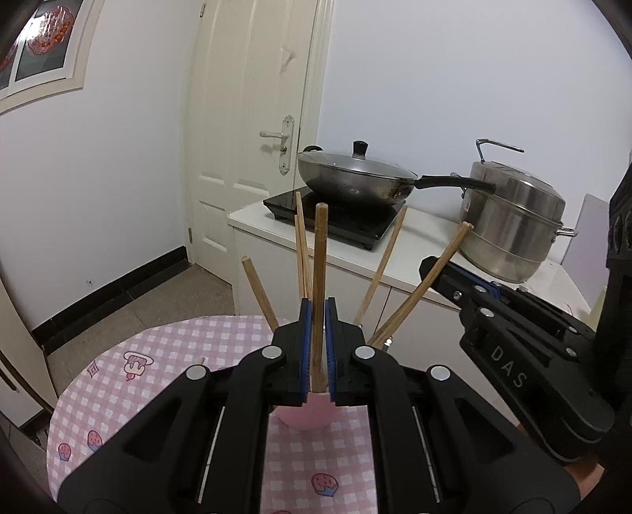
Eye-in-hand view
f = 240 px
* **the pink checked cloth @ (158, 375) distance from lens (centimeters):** 23.9
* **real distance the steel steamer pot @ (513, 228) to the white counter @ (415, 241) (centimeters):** 24.4
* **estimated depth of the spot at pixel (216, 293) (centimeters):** 141.1
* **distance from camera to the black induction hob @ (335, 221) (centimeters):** 50.5
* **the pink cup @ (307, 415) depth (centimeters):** 19.5
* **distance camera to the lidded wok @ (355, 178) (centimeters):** 49.3
